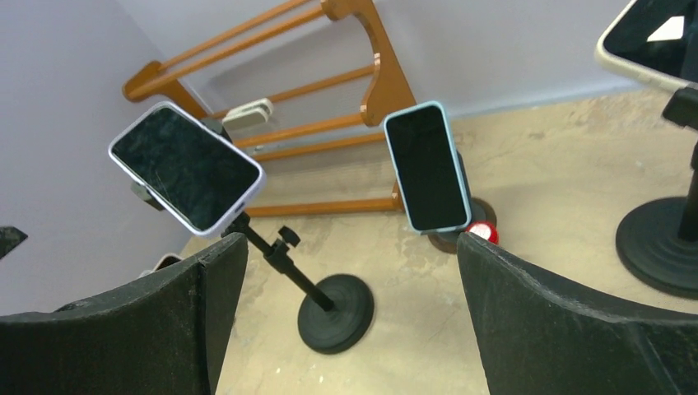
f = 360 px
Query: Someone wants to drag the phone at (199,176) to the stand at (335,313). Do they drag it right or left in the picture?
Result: right
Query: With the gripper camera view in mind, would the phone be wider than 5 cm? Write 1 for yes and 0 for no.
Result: 1
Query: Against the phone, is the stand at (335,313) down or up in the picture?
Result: down
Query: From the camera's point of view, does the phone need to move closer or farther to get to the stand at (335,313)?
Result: farther
